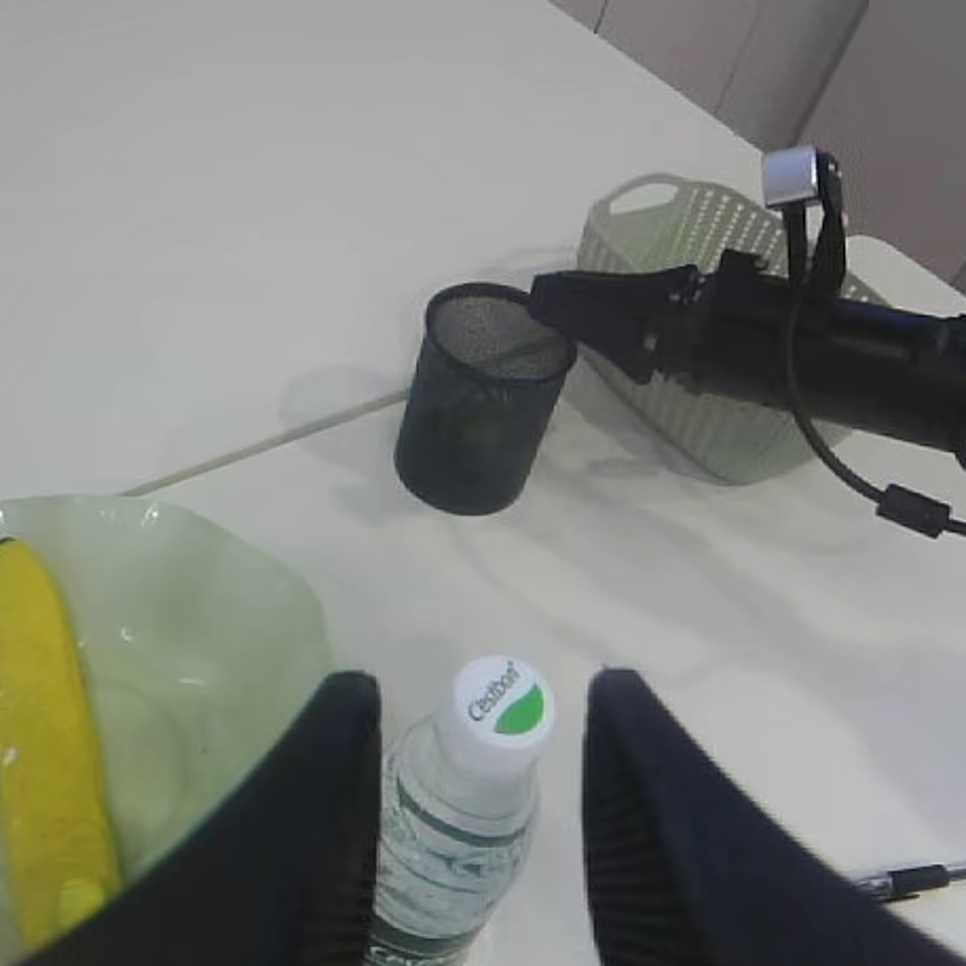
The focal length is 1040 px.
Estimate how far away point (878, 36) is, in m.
1.942
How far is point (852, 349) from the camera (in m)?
0.445
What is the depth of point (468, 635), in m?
0.531
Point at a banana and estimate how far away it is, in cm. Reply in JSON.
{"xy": [47, 751], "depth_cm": 39.4}
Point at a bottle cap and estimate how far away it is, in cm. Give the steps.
Position in the image: (493, 719)
Edge pixels: (469, 771), (523, 663)
Size in the image = sqrt((523 - 469)^2 + (771 - 663)^2) = 121 px
Physical size: about 3.4 cm
Distance from the camera = focal length * physical size / size in the image = 1040 * 3.4 / 121 = 29.2 cm
